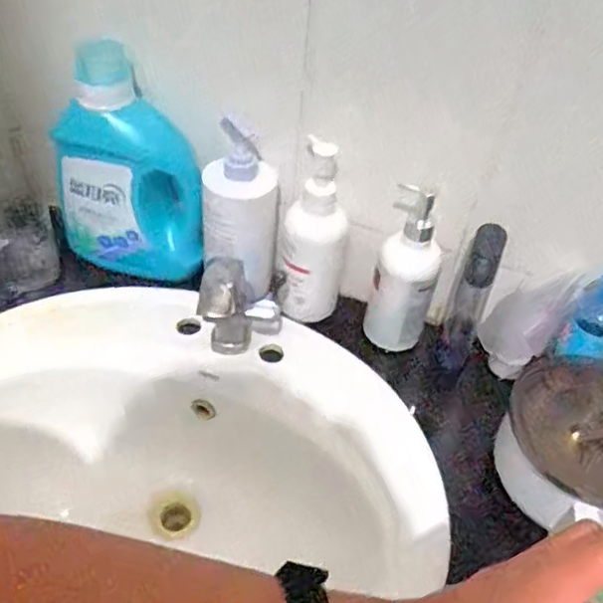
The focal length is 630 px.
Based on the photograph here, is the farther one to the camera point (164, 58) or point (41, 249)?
point (164, 58)

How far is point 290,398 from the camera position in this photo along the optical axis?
67.9 centimetres

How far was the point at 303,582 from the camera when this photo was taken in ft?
0.97

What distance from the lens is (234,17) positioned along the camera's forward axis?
79.9 centimetres

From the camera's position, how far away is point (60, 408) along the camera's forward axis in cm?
67.6

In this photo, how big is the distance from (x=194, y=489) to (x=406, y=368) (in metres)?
0.28

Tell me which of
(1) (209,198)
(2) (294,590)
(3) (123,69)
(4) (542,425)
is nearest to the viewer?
(2) (294,590)

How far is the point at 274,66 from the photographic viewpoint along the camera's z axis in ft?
2.99

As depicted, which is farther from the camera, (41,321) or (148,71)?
(148,71)

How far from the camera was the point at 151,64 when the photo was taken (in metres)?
0.80

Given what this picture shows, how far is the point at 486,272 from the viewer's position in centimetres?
62.5

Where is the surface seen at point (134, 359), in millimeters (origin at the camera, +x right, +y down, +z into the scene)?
(-184, 64, 696)

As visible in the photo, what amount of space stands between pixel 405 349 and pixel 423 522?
0.21 meters

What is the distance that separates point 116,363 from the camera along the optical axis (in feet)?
2.28

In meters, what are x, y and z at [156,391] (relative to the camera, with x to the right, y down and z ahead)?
(-0.159, 0.099, 0.690)

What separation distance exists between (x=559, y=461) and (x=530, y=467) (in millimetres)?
27

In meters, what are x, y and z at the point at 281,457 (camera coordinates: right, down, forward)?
(-0.022, 0.166, 0.670)

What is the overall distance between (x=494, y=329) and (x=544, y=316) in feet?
0.18

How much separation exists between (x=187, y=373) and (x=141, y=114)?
11.31 inches

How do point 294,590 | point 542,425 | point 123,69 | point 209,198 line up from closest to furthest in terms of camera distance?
point 294,590 < point 542,425 < point 209,198 < point 123,69

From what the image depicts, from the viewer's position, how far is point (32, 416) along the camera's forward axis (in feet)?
2.19

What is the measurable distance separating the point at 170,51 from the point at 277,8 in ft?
0.49

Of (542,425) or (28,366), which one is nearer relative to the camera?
(542,425)
